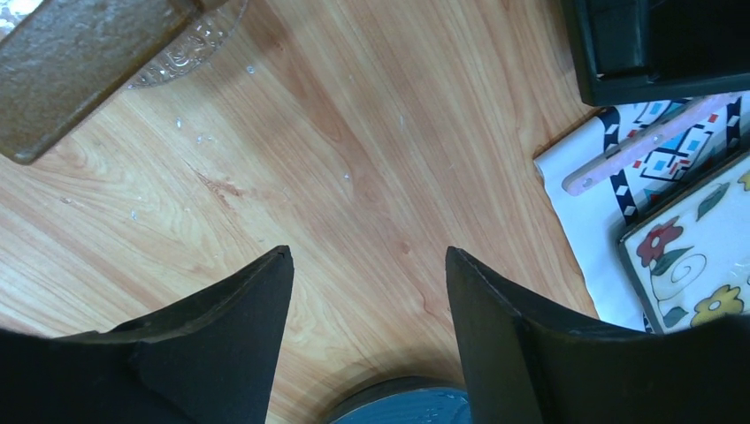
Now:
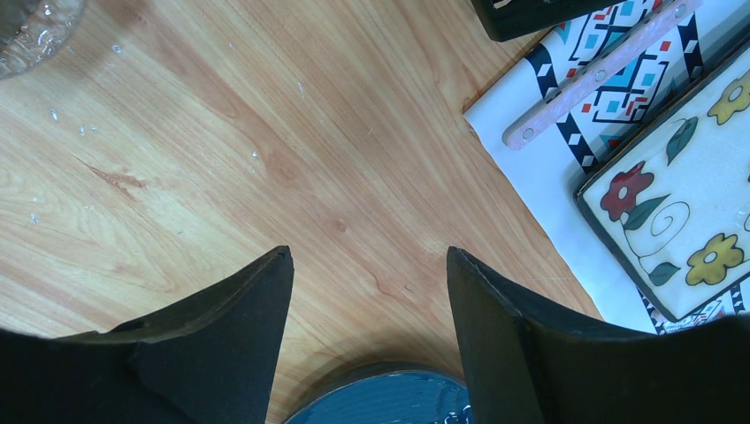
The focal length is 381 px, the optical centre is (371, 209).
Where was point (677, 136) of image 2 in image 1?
[710, 197]
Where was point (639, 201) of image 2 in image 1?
[666, 251]
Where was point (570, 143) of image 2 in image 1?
[617, 193]
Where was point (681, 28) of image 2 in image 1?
[729, 105]
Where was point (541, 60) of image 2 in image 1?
[612, 120]
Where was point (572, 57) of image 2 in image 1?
[637, 120]
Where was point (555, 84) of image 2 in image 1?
[616, 141]
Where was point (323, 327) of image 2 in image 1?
[366, 339]
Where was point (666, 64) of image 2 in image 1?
[710, 134]
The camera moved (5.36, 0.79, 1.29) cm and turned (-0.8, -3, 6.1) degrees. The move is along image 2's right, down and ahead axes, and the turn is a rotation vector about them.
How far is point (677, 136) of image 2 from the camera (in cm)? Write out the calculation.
Match in image 1: (710, 197)
Lens distortion: small
Corrected for the turn = (710, 197) rotated by (0.8, 3, -6.1) degrees = (744, 152)
Disparity in x = 744 − 677 = 67 px
Pixels from centre = 744 − 371 = 373 px
Depth = (focal length × move right − pixels from centre × move ahead) / disparity = (381 × 5.36 − 373 × 1.29) / 67 = (2042.16 − 481.17) / 67 = 1560.99 / 67 = 23.3 cm
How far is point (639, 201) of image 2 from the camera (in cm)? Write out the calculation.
Match in image 1: (666, 251)
Lens distortion: small
Corrected for the turn = (666, 251) rotated by (0.8, 3, -6.1) degrees = (702, 213)
Disparity in x = 702 − 639 = 63 px
Pixels from centre = 702 − 371 = 331 px
Depth = (focal length × move right − pixels from centre × move ahead) / disparity = (381 × 5.36 − 331 × 1.29) / 63 = (2042.16 − 426.99) / 63 = 1615.17 / 63 = 25.6 cm
